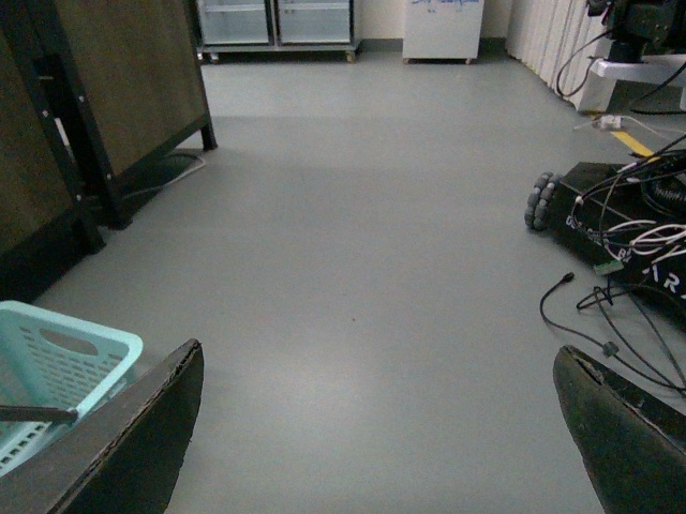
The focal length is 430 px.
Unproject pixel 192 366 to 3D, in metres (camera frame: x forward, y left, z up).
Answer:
(0.092, 0.033, -0.023)

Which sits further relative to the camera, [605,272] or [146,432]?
[605,272]

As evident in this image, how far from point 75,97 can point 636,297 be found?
138.1 centimetres

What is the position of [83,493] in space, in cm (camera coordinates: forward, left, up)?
(6.0, 3.7, -3.3)

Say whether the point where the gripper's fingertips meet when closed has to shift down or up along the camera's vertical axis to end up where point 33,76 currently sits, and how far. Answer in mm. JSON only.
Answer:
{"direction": "up", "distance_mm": 427}

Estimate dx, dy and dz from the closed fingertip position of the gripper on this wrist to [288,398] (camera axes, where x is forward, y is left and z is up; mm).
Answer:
(635, 102, -214)

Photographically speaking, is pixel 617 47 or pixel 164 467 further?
pixel 617 47

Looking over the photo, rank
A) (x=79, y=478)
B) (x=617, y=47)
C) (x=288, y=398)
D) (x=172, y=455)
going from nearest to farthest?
(x=79, y=478)
(x=172, y=455)
(x=288, y=398)
(x=617, y=47)

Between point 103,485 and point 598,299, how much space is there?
1027 millimetres

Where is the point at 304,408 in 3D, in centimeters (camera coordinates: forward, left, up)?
(72.0, 6.5, -24.8)

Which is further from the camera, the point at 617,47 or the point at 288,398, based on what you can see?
the point at 617,47

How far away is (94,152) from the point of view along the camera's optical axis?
43.12 inches

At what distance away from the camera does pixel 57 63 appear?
98.6 cm

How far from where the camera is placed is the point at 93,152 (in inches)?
43.10

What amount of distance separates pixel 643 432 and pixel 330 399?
698 mm

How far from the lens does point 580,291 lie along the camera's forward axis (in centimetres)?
94.7

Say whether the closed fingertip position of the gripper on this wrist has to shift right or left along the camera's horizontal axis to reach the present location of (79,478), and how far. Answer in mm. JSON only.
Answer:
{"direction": "left", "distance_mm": 46}

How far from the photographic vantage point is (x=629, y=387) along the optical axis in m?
0.08

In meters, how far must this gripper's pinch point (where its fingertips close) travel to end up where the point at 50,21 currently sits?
1.22

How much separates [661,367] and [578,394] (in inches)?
34.00

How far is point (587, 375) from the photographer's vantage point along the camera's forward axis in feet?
0.29

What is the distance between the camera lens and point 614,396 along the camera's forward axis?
80 millimetres

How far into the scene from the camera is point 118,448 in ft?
0.22

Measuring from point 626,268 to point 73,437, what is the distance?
40.17 inches

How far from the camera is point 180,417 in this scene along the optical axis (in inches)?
3.40

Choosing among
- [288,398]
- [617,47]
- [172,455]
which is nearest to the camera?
[172,455]
